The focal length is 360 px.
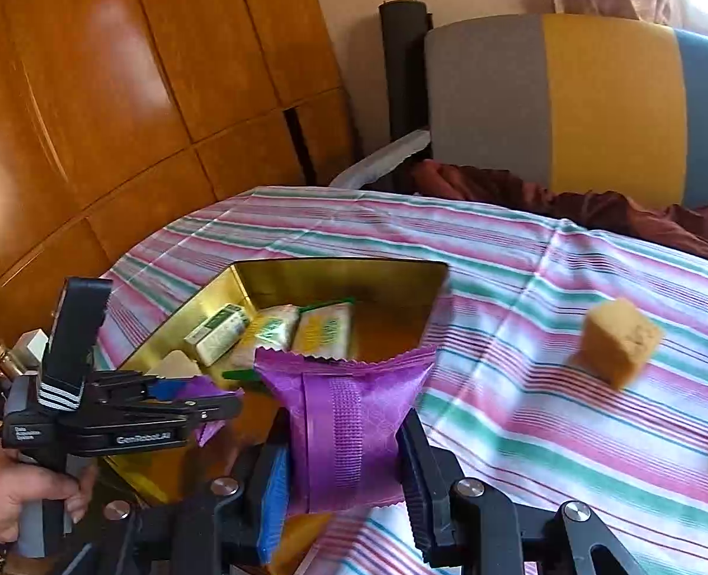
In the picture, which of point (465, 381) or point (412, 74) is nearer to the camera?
point (465, 381)

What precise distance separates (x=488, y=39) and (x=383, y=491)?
1099 millimetres

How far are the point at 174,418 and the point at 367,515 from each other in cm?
13.3

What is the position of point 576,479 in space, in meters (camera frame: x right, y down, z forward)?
(0.143, 0.116, 0.174)

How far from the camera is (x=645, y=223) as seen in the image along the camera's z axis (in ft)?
1.204

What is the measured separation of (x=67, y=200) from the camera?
2.252 ft

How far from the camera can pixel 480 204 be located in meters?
0.517

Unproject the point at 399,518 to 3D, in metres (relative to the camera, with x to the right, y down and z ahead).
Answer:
(0.029, 0.137, 0.185)

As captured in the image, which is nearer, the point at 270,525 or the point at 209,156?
the point at 270,525

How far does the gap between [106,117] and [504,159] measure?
108.5 cm

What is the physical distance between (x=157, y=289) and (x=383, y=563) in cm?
56.9

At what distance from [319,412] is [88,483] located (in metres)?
0.209

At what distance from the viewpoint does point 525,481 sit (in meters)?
0.185

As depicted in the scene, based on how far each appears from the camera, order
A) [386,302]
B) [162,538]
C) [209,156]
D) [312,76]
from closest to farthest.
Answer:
[162,538], [386,302], [209,156], [312,76]

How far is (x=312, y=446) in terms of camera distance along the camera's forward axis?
9.3 centimetres

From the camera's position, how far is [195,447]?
276 mm

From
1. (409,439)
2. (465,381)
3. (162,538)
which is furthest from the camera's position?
(465,381)

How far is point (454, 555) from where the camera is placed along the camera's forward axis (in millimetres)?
62

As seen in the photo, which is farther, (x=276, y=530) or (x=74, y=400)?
(x=74, y=400)

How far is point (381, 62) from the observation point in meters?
1.246

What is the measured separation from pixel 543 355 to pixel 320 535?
0.222 meters

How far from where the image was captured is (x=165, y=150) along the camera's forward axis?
2.914 feet

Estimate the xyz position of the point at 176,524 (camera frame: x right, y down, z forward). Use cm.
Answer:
(-3.8, 5.0, 5.9)
